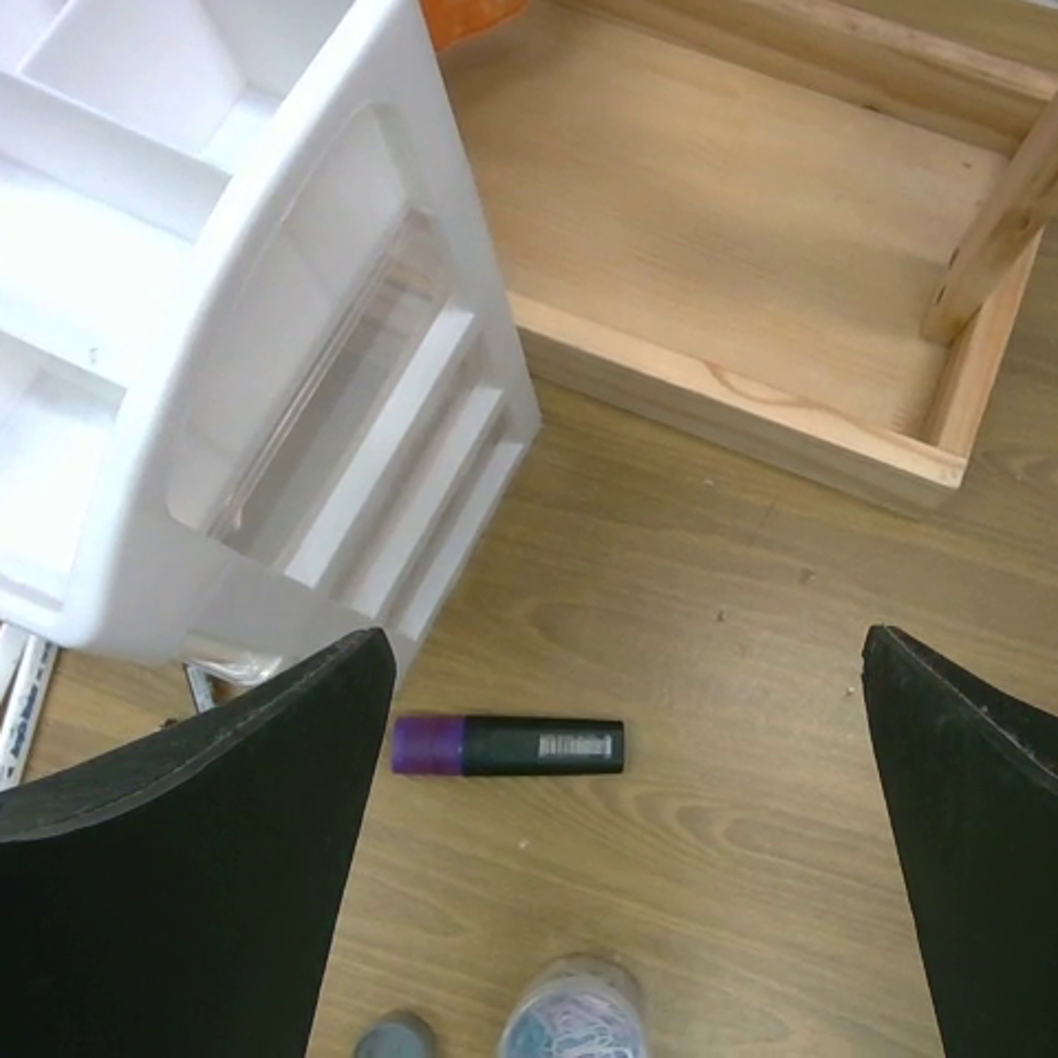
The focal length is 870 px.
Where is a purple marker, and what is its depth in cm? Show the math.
Location: (435, 743)
Edge pixels: (509, 717), (509, 774)
Span in the image = 774 - 717 = 57 px
True span ~ 2.5 cm
Depth = focal length * true span / span in the image = 870 * 2.5 / 57 = 38.2 cm
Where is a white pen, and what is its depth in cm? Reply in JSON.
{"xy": [38, 662], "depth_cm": 40.2}
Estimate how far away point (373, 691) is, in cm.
14.1
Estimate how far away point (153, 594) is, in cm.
19.8
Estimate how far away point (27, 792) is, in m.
0.083
